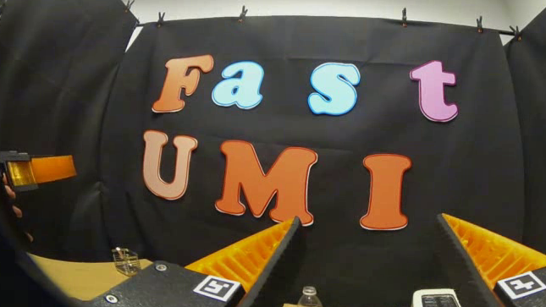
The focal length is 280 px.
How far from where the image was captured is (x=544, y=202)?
1.731 feet

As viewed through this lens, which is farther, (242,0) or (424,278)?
(242,0)

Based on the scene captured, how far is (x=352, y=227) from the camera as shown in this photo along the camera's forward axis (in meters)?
0.795

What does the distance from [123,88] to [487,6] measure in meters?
2.427

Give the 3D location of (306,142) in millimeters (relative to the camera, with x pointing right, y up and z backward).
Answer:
(108, 41, -884)

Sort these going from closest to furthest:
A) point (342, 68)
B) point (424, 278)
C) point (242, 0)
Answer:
point (424, 278)
point (342, 68)
point (242, 0)

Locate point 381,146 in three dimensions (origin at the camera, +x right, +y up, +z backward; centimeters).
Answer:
(33.3, 2.2, -81.5)

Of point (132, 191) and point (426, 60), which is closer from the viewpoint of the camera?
point (426, 60)

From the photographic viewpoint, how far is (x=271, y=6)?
1698mm

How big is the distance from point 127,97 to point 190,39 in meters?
0.437

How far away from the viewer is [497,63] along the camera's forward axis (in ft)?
2.352

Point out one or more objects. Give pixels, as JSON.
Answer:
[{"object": "glass jar", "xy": [126, 260]}]

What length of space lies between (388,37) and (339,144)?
0.506 meters

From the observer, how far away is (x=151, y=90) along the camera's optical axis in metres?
1.165

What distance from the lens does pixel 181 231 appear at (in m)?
0.965

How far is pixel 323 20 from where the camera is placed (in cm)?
98.5

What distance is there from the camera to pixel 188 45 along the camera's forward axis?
116.1 cm

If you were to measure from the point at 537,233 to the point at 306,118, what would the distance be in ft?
2.885
